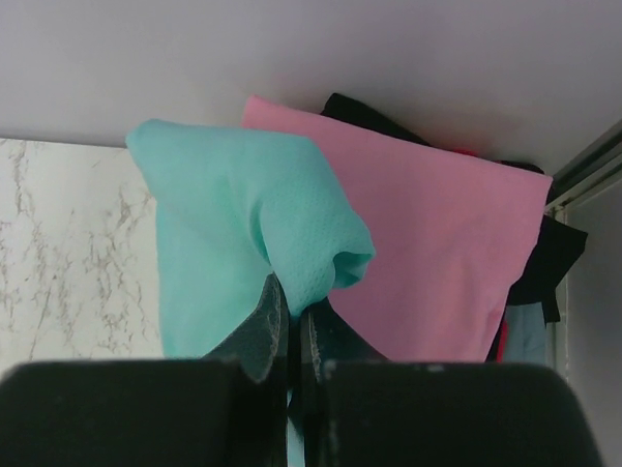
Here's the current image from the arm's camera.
### Order the surface at [336, 327] and the surface at [409, 86] by distance to the camera: which is closest?
The surface at [336, 327]

### Estimate the extra distance from the camera to the surface at [559, 198] compared with the surface at [166, 181].
255mm

### Find the distance between the surface at [450, 169] and the camera.
305mm

